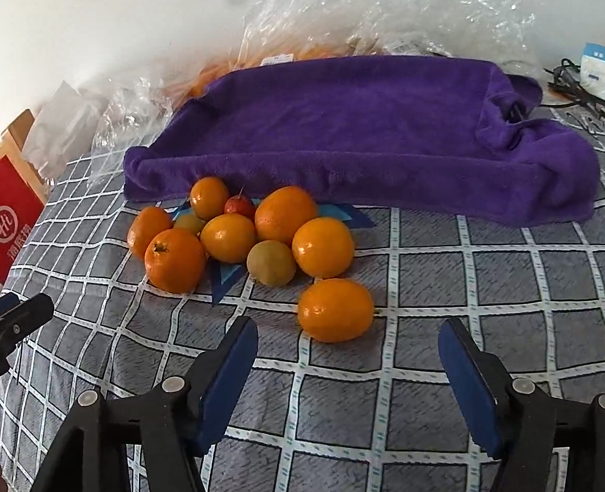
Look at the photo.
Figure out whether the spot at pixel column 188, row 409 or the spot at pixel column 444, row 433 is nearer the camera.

spot at pixel column 188, row 409

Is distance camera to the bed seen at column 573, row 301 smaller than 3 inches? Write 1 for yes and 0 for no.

0

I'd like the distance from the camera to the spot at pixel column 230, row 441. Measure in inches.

5.1

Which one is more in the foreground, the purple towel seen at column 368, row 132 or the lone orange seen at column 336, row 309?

lone orange

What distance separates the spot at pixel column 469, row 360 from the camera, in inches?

3.1

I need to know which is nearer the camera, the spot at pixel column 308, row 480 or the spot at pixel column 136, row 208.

spot at pixel column 308, row 480

